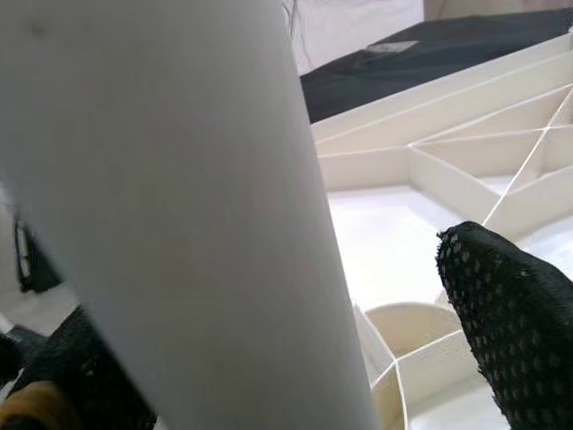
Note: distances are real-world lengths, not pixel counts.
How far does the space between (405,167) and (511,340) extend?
252 millimetres

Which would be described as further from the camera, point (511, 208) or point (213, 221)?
point (511, 208)

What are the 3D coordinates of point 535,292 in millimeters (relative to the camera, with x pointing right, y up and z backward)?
(42, -13, -66)

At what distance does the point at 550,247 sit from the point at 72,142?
0.24 meters

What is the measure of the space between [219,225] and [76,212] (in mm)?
20

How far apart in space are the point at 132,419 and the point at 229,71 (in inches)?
2.25

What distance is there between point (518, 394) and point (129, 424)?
66 millimetres

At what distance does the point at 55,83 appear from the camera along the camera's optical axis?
0.05 meters

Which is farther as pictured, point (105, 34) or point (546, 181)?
point (546, 181)

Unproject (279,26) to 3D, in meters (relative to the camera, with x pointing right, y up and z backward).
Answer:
(-0.001, 0.026, -0.055)

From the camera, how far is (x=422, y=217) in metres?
0.28

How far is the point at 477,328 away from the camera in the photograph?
80mm

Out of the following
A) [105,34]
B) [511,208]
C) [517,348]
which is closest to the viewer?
[105,34]

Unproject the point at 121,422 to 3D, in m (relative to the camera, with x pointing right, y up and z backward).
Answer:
(-0.027, -0.034, -0.063)

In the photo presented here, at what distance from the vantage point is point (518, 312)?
0.07 meters

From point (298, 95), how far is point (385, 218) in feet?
0.79

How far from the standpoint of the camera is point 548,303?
6.4cm

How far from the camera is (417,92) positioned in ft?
1.32

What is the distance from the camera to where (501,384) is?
72 millimetres

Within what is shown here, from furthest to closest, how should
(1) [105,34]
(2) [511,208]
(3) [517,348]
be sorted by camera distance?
(2) [511,208] → (3) [517,348] → (1) [105,34]

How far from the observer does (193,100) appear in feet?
0.16

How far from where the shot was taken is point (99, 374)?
6.0cm

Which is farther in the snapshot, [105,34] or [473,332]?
[473,332]
